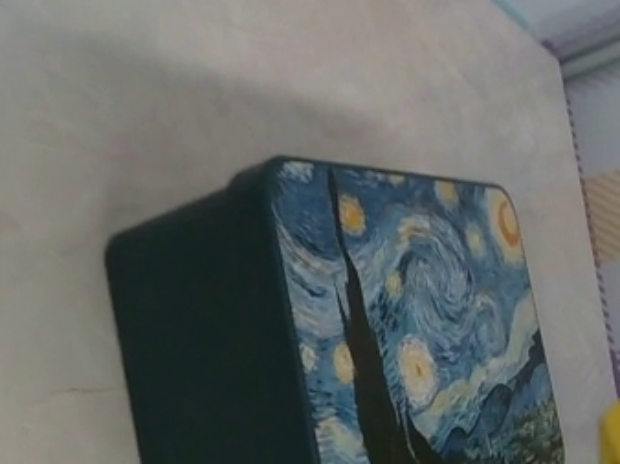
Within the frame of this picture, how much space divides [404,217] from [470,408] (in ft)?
0.23

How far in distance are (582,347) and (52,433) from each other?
49.3cm

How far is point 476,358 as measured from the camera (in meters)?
0.27

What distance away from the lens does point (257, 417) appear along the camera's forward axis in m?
0.19

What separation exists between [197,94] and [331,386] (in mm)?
154

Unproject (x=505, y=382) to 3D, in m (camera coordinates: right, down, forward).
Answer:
(0.076, 0.059, 0.283)

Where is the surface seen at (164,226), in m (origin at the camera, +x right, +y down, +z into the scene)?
(-0.045, -0.002, 0.221)

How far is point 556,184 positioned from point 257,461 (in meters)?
0.51

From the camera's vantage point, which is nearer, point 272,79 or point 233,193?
point 233,193

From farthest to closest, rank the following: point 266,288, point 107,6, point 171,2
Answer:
point 171,2, point 107,6, point 266,288

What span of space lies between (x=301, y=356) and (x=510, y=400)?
0.13 meters

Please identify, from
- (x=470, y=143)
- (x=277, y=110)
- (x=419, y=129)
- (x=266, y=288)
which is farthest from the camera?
(x=470, y=143)

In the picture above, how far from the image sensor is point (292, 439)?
0.19m

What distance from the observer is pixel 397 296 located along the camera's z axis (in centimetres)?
23.3

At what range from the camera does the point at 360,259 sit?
0.22 m

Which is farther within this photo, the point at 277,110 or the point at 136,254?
the point at 277,110

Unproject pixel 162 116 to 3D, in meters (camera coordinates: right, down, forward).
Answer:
(-0.057, -0.044, 0.280)

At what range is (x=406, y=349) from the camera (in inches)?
9.04

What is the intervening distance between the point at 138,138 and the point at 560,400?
0.40 meters

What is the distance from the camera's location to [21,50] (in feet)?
0.77

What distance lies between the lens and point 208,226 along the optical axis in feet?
0.68

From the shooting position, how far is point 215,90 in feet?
1.02
